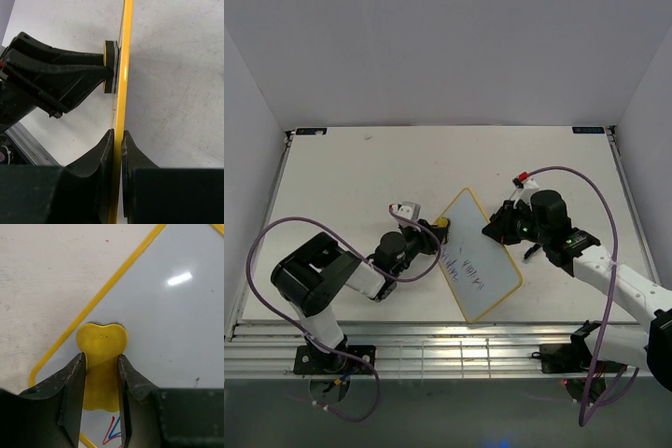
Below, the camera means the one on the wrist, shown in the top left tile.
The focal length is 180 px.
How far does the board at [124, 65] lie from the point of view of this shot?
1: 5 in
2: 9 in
1
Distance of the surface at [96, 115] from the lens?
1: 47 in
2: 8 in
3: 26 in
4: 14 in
4
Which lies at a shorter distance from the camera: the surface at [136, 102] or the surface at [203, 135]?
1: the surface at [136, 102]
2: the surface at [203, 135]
2
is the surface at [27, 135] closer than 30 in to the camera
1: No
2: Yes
2
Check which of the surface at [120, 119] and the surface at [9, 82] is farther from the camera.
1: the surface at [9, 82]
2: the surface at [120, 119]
1
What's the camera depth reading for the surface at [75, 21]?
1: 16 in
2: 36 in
1
